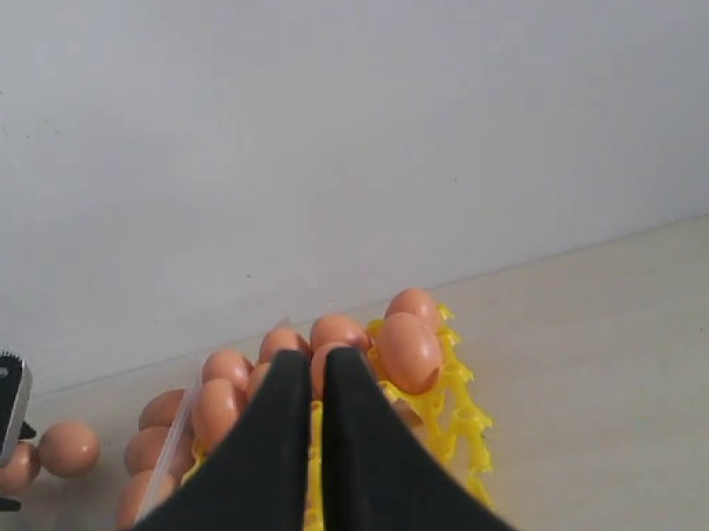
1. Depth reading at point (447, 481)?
Approximately 3.1 inches.
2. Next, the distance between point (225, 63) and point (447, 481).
Approximately 20.9 inches.
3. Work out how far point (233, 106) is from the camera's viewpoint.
22.8 inches.
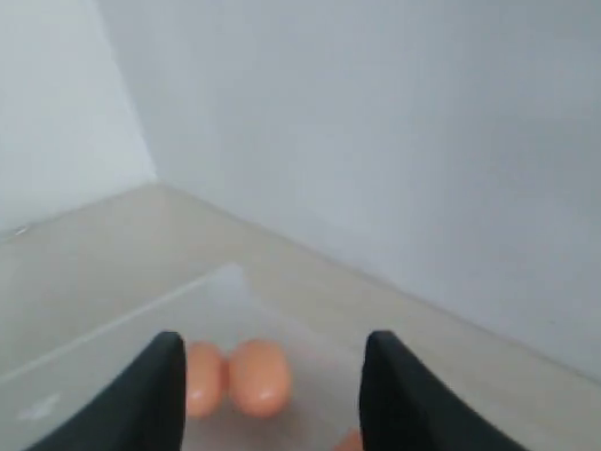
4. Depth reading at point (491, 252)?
Approximately 15.8 inches.
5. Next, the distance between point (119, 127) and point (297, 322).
Approximately 22.8 inches.
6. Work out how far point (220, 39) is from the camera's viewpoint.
23.0 inches.
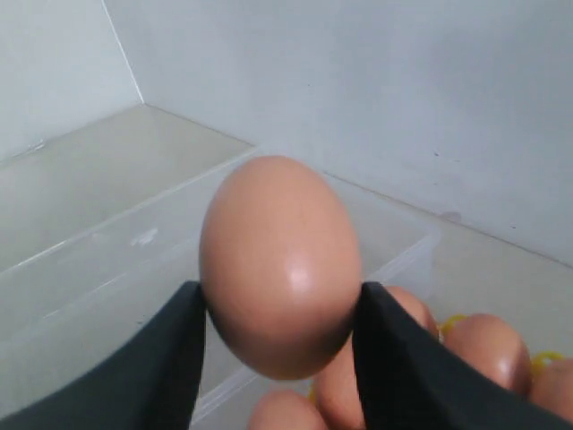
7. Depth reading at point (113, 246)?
Approximately 17.4 inches.
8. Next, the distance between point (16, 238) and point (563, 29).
Approximately 24.1 inches.
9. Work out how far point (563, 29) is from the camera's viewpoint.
10.3 inches.
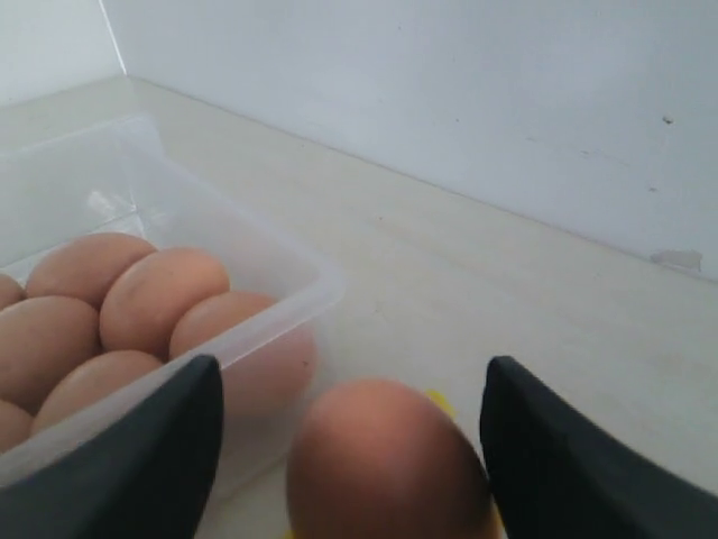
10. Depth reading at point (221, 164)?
Approximately 17.6 inches.
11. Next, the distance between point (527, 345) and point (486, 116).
Approximately 5.4 inches.
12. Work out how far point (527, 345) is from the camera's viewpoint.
8.6 inches.
